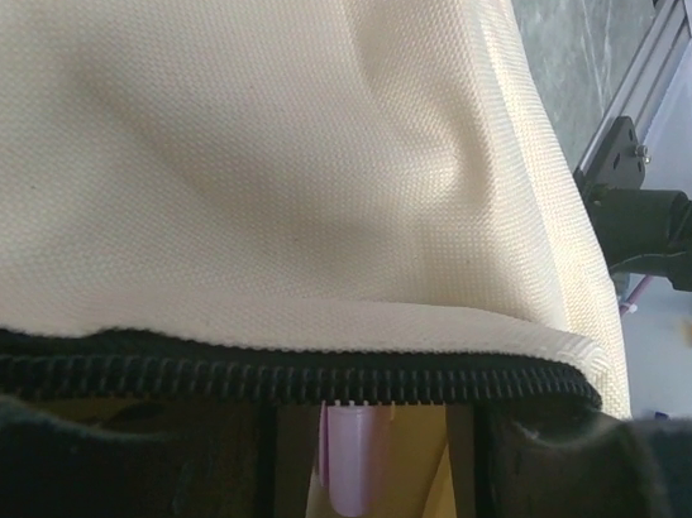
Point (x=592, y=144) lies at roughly 40 cm from the camera.
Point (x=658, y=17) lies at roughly 47 cm from the camera.
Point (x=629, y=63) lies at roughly 43 cm from the camera.
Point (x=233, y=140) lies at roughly 13 cm from the camera.
